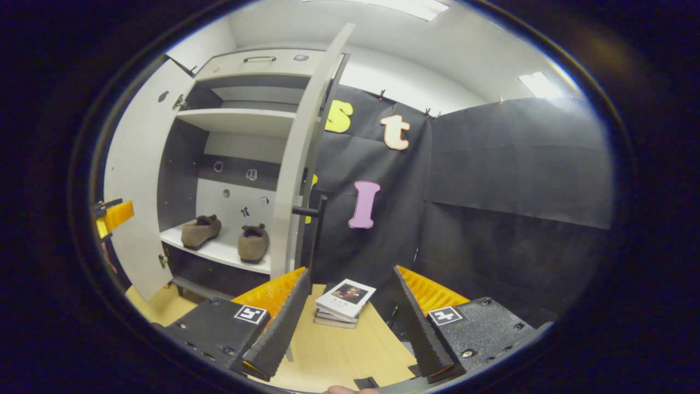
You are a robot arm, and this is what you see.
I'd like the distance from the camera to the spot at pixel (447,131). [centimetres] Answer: It's about 77.7 centimetres away.
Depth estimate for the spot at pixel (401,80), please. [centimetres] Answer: That's 83.7 centimetres.
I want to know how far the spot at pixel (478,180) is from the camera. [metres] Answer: Roughly 0.621 metres from the viewpoint.
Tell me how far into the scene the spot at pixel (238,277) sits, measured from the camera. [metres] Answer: 0.509 metres from the camera.
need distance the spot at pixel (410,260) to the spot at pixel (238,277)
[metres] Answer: It comes to 0.942 metres.
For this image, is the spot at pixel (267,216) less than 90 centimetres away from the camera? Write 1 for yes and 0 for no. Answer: 1
